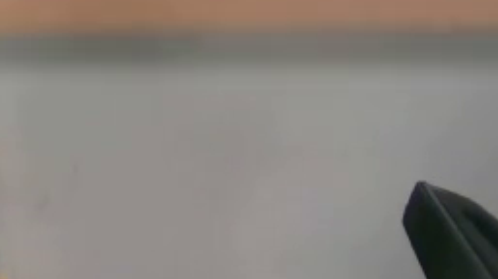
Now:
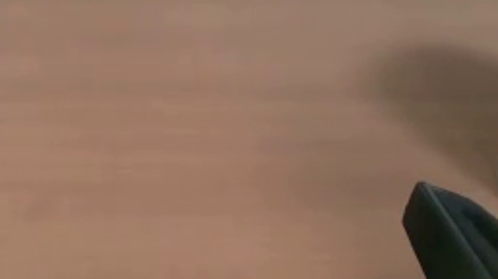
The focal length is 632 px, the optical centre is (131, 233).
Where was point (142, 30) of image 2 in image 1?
out of view
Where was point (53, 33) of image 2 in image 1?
out of view
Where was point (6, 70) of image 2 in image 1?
out of view
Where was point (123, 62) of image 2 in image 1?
out of view
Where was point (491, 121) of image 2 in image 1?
out of view
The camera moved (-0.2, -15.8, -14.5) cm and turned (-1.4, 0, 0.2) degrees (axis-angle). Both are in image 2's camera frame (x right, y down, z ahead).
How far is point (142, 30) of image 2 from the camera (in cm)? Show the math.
In image 1: out of view, so can't triangulate
Estimated depth ≈ 67.1 cm
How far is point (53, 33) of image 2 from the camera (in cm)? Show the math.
In image 1: out of view, so can't triangulate
Estimated depth ≈ 66.5 cm
